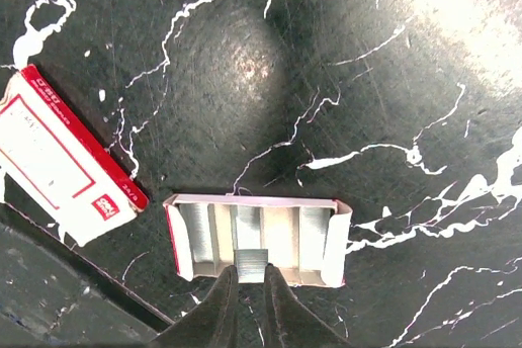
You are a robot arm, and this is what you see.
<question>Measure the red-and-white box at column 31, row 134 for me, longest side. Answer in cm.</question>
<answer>6.4 cm.</answer>
